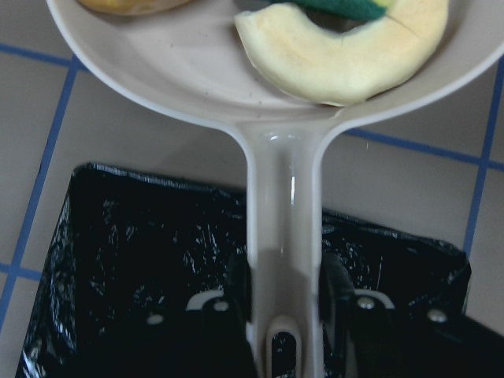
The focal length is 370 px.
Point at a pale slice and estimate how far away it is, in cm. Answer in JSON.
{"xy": [323, 66], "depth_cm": 19.8}
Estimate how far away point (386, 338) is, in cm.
8.7
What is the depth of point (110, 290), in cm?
35.3
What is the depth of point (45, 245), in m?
0.387
